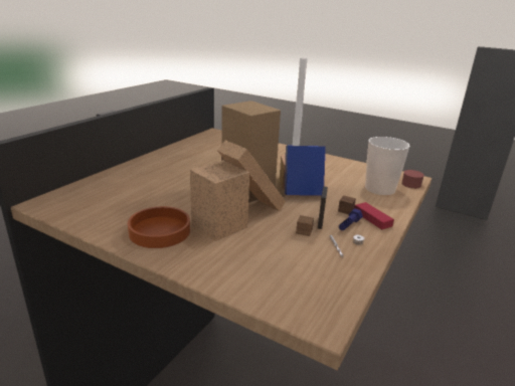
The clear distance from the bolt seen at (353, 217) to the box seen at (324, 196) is 3.2 centimetres.
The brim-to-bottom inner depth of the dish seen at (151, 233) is 2.2 centimetres.
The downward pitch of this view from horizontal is 26°.
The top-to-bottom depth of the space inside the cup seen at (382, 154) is 11.6 centimetres.
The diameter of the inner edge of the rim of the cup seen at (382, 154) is 9.4 centimetres.
